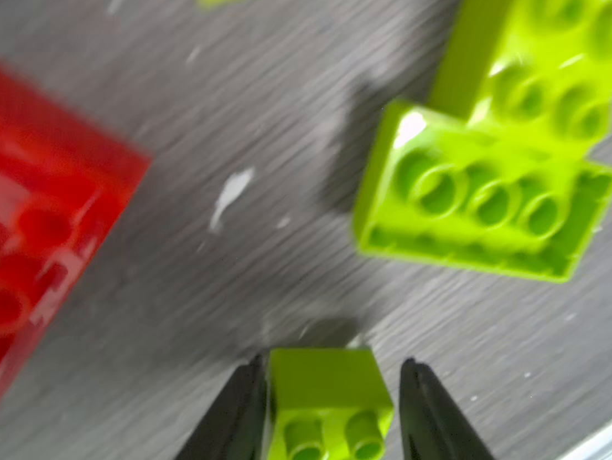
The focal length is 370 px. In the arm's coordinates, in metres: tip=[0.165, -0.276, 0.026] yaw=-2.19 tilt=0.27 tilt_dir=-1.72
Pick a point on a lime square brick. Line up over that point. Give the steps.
Lime square brick: at (332, 405)
Where the gripper would land: (326, 387)
Gap right in the picture ≈ 0.000 m
Gap up in the picture ≈ 0.000 m
Picture right, in the arm's axes = (cos(yaw), sin(yaw)) = (cos(-2.19), sin(-2.19)) = (-0.580, -0.814)
Picture up, in the arm's axes = (-sin(yaw), cos(yaw)) = (0.814, -0.580)
Move = gap right × picture right + gap up × picture up = 0.000 × (-0.580, -0.814) + 0.000 × (0.814, -0.580) = (0.000, 0.000) m
Goal = tip + move = (0.165, -0.276) + (0.000, 0.000) = (0.165, -0.276) m
Length of the move = √(0.000² + 0.000²) = 0.000 m
Lined up to begin with (within 0.02 m)? 0.000 < 0.02, so yes
